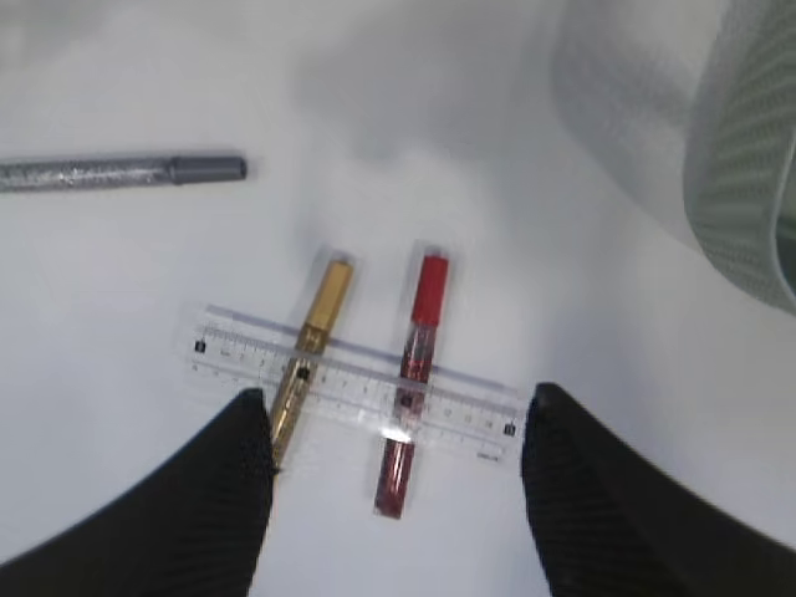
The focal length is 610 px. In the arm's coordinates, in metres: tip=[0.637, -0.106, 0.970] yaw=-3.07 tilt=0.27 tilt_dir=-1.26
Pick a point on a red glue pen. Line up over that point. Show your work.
Red glue pen: pixel (428, 292)
Spot straight below the gripper: (411, 268)
Gap right in the image ≈ 0.007 m
Gap up in the image ≈ -0.010 m
Image right, in the arm's axes = (cos(yaw), sin(yaw)) = (cos(-3.07), sin(-3.07)) = (-0.997, -0.072)
Image up, in the arm's axes = (-sin(yaw), cos(yaw)) = (0.072, -0.997)
Move = gap right · image right + gap up · image up = 0.007 · (-0.997, -0.072) + (-0.010) · (0.072, -0.997) = (-0.008, 0.009) m
New position = tip + move = (0.637, -0.106) + (-0.008, 0.009) = (0.629, -0.097) m
Length of the move = √((-0.008)² + 0.009²) = 0.012 m
Lined up before the move (within 0.02 m)? 0.012 < 0.02, so yes
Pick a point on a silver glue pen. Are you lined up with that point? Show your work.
Silver glue pen: pixel (118, 172)
Spot straight below the gripper: (411, 268)
Gap right in the image ≈ -0.139 m
Gap up in the image ≈ 0.045 m
Image right, in the arm's axes = (cos(yaw), sin(yaw)) = (cos(-3.07), sin(-3.07)) = (-0.997, -0.072)
Image up, in the arm's axes = (-sin(yaw), cos(yaw)) = (0.072, -0.997)
Move = gap right · image right + gap up · image up = -0.139 · (-0.997, -0.072) + 0.045 · (0.072, -0.997) = (0.142, -0.035) m
New position = tip + move = (0.637, -0.106) + (0.142, -0.035) = (0.779, -0.141) m
Length of the move = √(0.142² + (-0.035)²) = 0.146 m
Lined up (within 0.02 m)? 0.146 ≥ 0.02, so no
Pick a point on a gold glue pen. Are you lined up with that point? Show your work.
Gold glue pen: pixel (307, 348)
Spot straight below the gripper: (411, 268)
Gap right in the image ≈ -0.050 m
Gap up in the image ≈ -0.038 m
Image right, in the arm's axes = (cos(yaw), sin(yaw)) = (cos(-3.07), sin(-3.07)) = (-0.997, -0.072)
Image up, in the arm's axes = (-sin(yaw), cos(yaw)) = (0.072, -0.997)
Move = gap right · image right + gap up · image up = -0.050 · (-0.997, -0.072) + (-0.038) · (0.072, -0.997) = (0.047, 0.041) m
New position = tip + move = (0.637, -0.106) + (0.047, 0.041) = (0.684, -0.065) m
Length of the move = √(0.047² + 0.041²) = 0.062 m
Lined up (within 0.02 m)? 0.062 ≥ 0.02, so no
